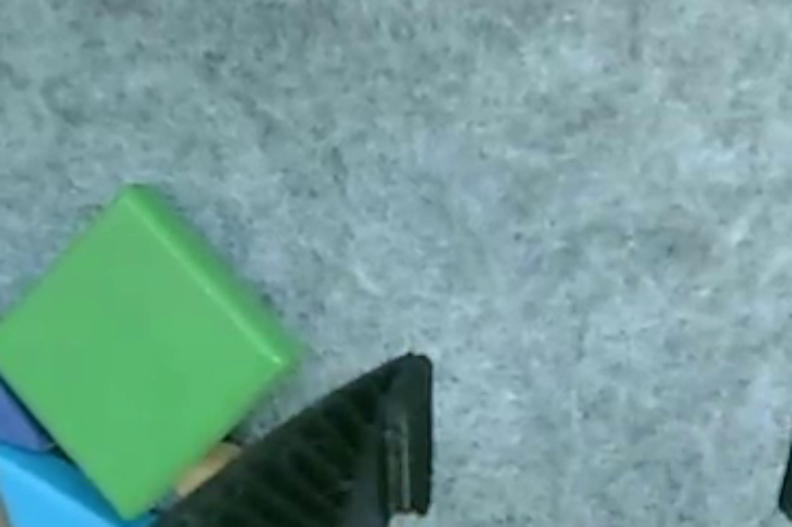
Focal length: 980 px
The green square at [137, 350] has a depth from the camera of 14 cm.
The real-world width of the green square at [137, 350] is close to 4 cm.
